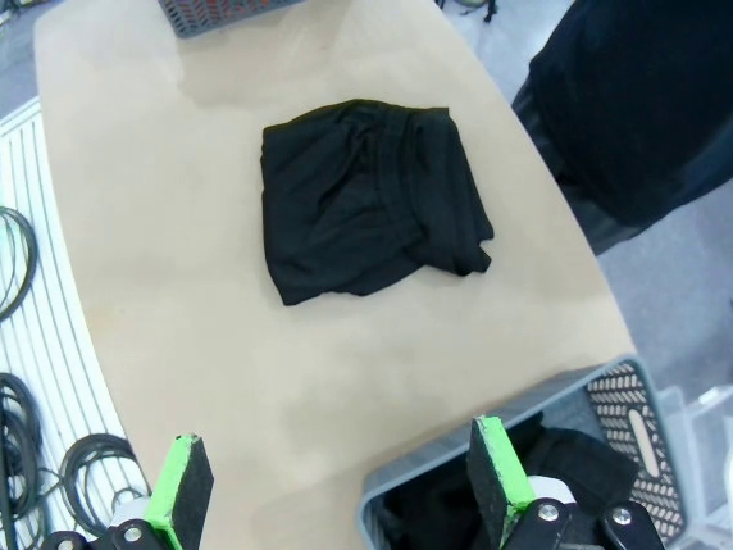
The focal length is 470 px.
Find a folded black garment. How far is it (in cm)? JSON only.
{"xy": [367, 200], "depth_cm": 48.2}
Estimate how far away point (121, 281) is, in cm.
50.1
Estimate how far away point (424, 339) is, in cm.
50.8
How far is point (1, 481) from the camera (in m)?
0.54
